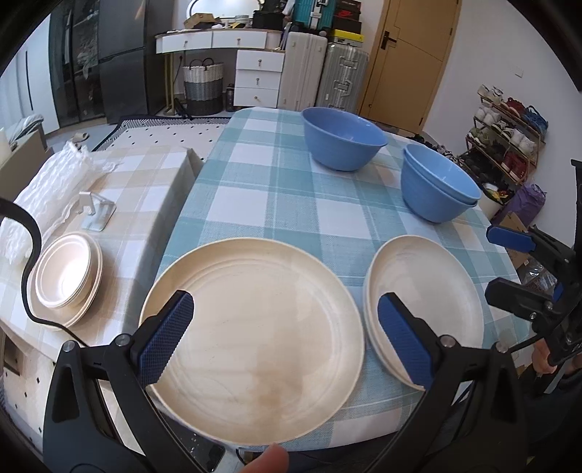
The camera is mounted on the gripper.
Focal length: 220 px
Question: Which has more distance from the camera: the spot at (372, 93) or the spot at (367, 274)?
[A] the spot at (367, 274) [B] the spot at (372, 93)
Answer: B

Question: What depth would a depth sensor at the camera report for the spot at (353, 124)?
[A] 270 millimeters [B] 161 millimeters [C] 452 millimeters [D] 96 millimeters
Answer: C

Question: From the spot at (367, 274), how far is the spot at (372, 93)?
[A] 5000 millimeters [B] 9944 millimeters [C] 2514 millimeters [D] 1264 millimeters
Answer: C

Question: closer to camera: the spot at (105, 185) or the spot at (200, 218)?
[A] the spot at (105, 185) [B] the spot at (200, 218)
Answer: B

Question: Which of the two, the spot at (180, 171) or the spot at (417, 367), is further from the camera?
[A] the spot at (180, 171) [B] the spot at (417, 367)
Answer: A

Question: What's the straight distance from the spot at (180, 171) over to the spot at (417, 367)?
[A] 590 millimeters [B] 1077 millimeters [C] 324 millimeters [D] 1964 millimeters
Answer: A

